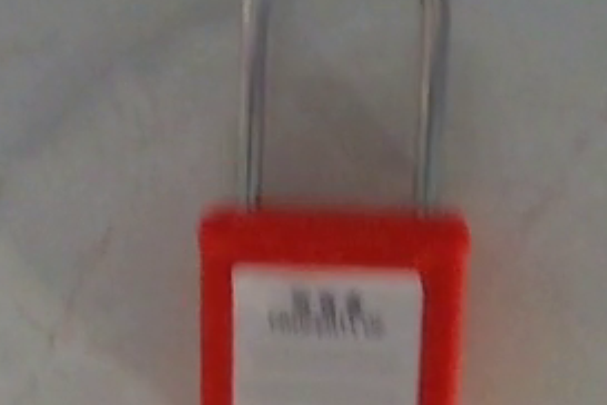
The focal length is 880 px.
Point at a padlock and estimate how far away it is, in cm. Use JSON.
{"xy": [330, 305], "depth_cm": 12.4}
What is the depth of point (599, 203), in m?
0.136
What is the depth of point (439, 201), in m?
0.139
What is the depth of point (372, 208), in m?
0.141
